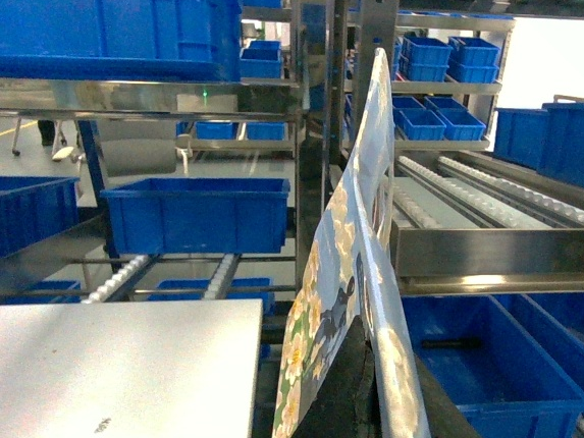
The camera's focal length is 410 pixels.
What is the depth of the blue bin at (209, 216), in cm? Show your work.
Real size ≈ 45.0 cm
Edge pixels: (110, 216), (286, 216)
Size in pixels = 286 − 110 = 176 px
Depth = focal length × real size / size in pixels = 410 × 45.0 / 176 = 104.8 cm
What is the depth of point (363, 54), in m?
0.57
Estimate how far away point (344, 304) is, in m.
0.12
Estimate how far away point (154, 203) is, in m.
1.03
